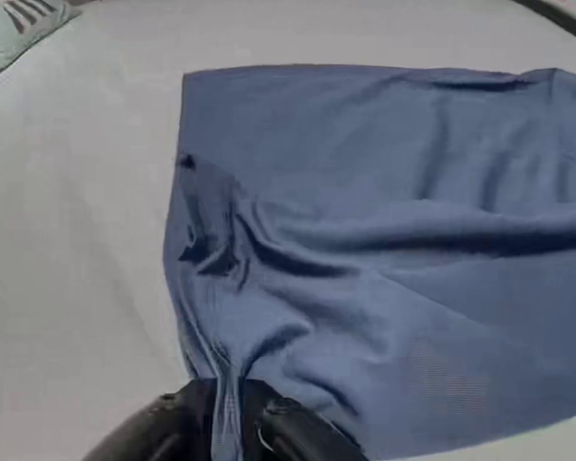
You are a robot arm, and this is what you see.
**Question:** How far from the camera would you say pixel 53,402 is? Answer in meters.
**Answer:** 0.123 meters

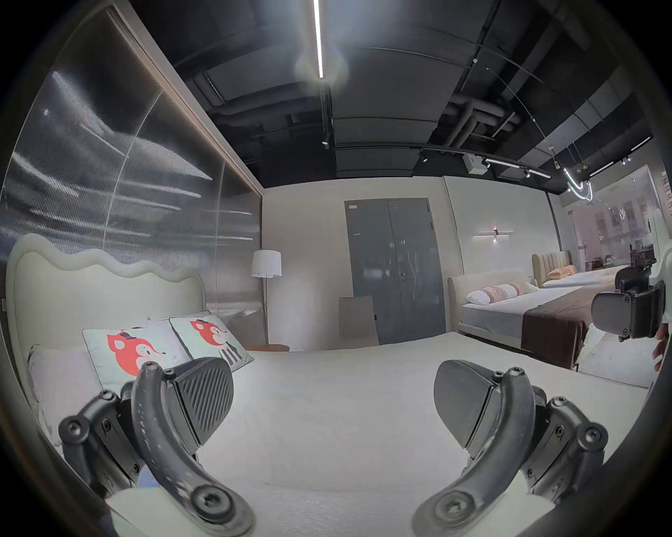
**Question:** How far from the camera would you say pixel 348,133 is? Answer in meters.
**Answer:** 2.103 meters

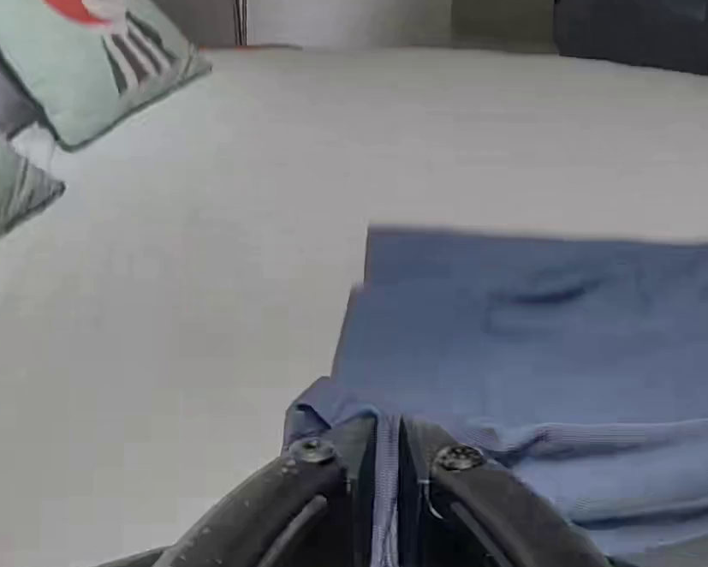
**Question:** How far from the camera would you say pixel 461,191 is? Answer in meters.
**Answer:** 0.475 meters

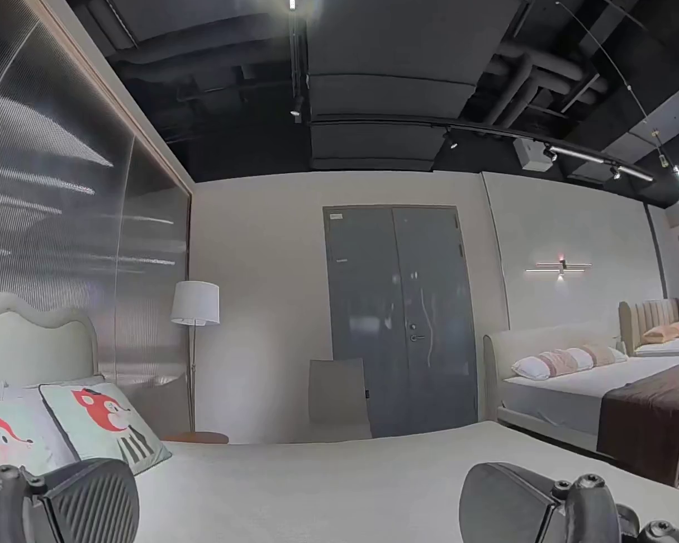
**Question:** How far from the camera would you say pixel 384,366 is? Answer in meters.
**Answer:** 2.872 meters

